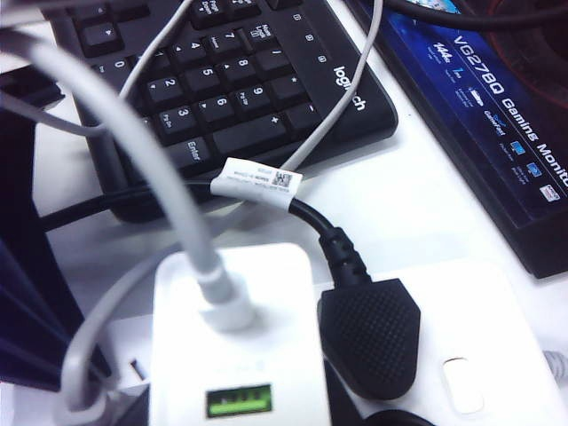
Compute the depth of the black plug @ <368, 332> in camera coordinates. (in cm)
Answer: 13.0 cm
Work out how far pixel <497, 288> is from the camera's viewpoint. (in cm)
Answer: 15.1 cm
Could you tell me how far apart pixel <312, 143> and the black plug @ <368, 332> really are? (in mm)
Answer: 100 mm
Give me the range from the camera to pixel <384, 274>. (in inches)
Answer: 5.9 in
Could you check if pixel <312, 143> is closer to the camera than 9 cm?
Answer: no
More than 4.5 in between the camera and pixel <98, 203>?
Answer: yes
